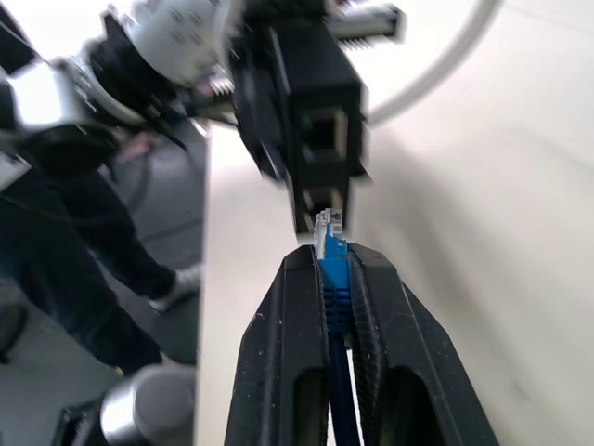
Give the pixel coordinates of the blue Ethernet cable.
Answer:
[333,270]

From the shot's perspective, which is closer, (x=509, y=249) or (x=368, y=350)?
(x=368, y=350)

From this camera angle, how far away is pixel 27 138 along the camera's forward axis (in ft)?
0.768

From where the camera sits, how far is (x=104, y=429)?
14.17 inches

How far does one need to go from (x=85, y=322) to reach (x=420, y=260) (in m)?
0.900

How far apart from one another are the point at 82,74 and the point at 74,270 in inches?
28.99

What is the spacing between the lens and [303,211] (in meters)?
0.124

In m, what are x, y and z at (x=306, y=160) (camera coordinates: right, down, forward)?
(0.004, -0.019, 0.109)

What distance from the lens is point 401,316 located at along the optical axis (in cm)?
6.5

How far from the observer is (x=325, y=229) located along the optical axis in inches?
4.19

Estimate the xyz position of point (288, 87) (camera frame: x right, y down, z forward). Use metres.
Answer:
(-0.001, -0.036, 0.097)

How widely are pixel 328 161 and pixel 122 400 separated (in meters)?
0.376

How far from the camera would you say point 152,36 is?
0.210 m

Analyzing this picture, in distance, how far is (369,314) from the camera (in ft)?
0.215

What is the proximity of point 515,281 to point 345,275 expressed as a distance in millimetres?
157

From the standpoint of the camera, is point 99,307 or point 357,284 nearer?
point 357,284

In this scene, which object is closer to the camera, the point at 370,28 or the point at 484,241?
the point at 370,28

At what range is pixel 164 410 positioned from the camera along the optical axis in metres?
0.369
